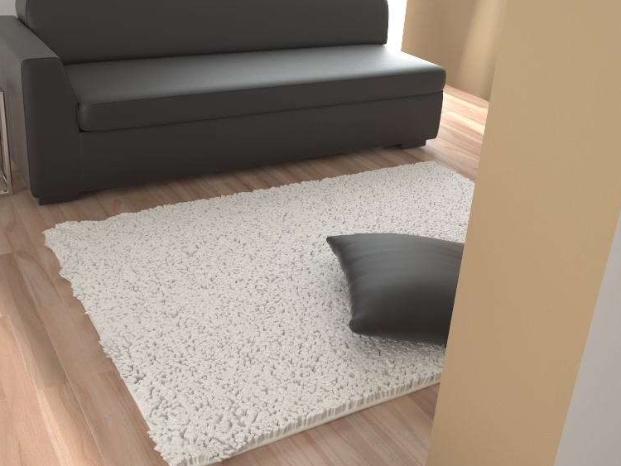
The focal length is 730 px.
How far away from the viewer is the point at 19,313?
237 centimetres

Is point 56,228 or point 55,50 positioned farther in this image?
point 55,50

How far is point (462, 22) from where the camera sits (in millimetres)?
5109

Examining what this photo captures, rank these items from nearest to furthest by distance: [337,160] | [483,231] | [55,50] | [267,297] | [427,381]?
1. [483,231]
2. [427,381]
3. [267,297]
4. [55,50]
5. [337,160]

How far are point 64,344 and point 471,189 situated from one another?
206 centimetres

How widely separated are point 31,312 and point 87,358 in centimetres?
33

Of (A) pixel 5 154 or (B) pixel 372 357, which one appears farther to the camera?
(A) pixel 5 154

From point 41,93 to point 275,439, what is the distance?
1.70 m

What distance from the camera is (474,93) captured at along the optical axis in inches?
203

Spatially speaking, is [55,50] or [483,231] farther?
[55,50]

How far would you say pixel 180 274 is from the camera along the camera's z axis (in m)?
2.60

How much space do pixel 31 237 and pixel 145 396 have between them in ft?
3.67

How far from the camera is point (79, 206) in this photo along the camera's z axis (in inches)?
122

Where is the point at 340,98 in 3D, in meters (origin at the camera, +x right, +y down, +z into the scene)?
(0.15, -0.66, 3.58)

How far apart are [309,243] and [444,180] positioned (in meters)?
1.00

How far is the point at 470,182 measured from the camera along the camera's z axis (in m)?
3.59

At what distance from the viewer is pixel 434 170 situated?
370 cm

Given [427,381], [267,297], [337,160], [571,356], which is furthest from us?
[337,160]

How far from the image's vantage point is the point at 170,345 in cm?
223

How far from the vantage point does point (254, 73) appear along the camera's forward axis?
136 inches

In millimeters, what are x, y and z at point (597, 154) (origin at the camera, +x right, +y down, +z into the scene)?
(374, -103, 962)

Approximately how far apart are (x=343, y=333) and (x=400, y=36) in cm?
386

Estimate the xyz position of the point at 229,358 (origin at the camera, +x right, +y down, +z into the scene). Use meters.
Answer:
(-0.24, 0.37, 2.20)
